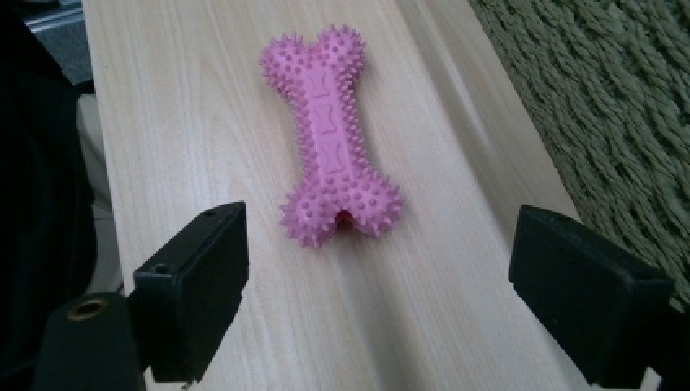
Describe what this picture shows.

A pink spiky toy lies on a light wood-grain surface between two black gripper fingers, with a green woven textile at the right.

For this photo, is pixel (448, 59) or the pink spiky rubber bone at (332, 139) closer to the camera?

That would be the pink spiky rubber bone at (332, 139).

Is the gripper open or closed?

It is open.

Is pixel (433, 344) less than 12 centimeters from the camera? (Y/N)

N

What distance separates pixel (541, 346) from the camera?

Approximately 16.6 centimeters.

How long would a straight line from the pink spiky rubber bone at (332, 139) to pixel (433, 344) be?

Roughly 10.9 centimeters.

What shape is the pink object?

It is shaped like a bone.

